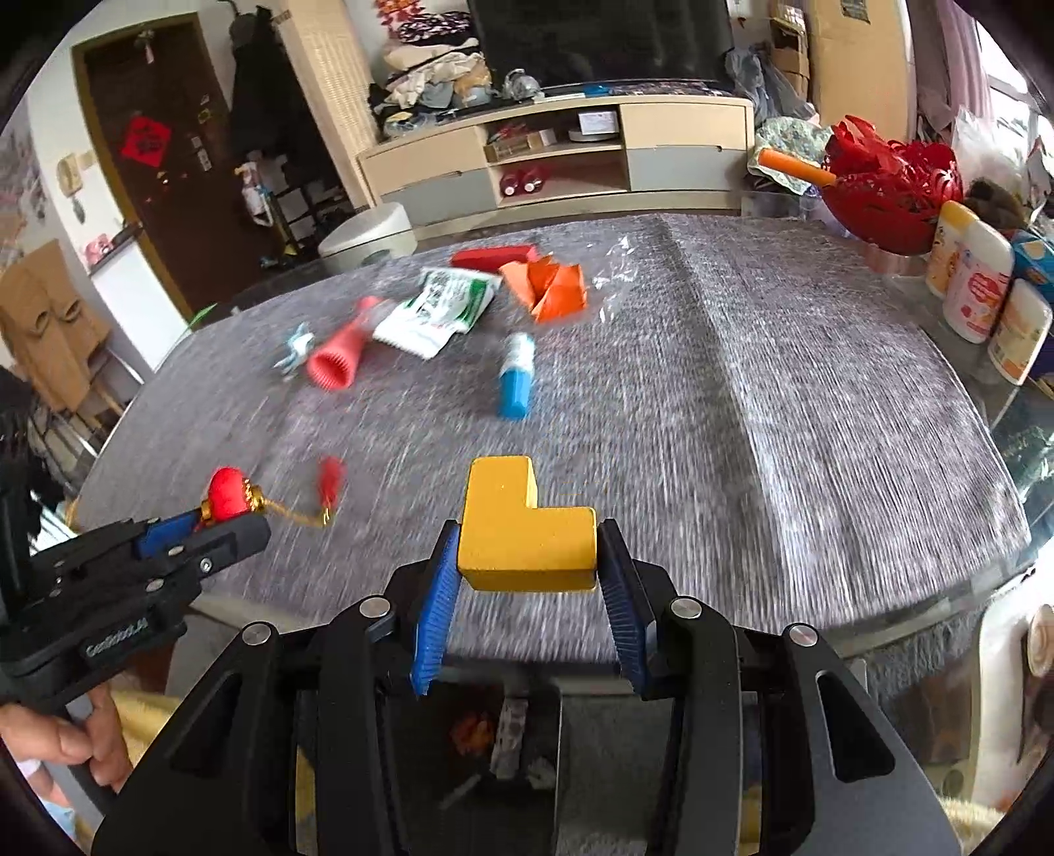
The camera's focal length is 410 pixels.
A helper must lay a rope straight from the camera to one object. Which requires the shortest rope, the yellow L-shaped block @ (514, 545) or the red tassel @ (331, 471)?
Answer:
the yellow L-shaped block
Would it be a mistake to describe the red tassel as being to the left of the yellow L-shaped block @ (514, 545) in this photo?
Answer:
no
If you faced the camera, which of your ears, left or right, would be nearer to the red tassel?
Answer:
right
Pulled directly away from the camera, would the yellow L-shaped block @ (514, 545) lead the way ahead of the red tassel?
Answer:
no
